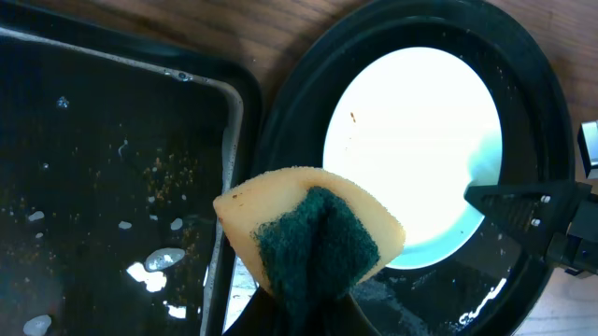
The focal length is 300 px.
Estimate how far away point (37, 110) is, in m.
0.181
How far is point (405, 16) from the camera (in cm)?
25.0
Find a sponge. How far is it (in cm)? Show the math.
Location: (314, 234)
Edges: (269, 172), (351, 284)
Size in pixels = √((351 - 269)² + (284 - 172)²) = 139 px
True size ≈ 3.7 cm
Distance from the camera = focal length × true size / size in pixels = 300 × 3.7 / 139 = 8.0 cm
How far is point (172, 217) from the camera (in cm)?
21.3
